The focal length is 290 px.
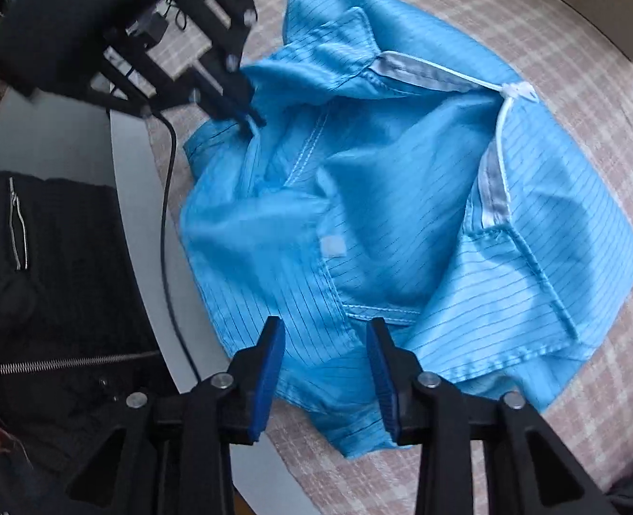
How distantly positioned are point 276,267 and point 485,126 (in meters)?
0.14

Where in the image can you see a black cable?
(164,216)

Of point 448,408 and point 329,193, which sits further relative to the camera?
point 329,193

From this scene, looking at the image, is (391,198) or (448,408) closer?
(448,408)

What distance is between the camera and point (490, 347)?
0.12 meters

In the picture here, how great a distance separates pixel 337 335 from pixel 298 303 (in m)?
0.03

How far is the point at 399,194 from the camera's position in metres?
0.14

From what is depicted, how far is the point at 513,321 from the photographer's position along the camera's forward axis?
0.378ft

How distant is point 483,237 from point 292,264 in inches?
3.86

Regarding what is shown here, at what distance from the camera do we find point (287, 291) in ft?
0.51

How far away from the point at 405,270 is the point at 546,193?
0.09m

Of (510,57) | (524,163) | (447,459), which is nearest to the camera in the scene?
(447,459)

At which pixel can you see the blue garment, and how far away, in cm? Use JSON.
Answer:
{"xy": [400, 216], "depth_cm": 14.5}

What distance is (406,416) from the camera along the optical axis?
66 millimetres

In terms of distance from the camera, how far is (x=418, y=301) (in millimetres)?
149

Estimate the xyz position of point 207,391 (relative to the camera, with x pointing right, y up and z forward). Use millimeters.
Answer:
(-30, -37, 70)

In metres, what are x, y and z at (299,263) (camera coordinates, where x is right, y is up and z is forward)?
(-0.009, -0.003, 0.156)

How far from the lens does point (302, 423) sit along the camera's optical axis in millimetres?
179

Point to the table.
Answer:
(610, 96)

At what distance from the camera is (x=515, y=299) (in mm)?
117
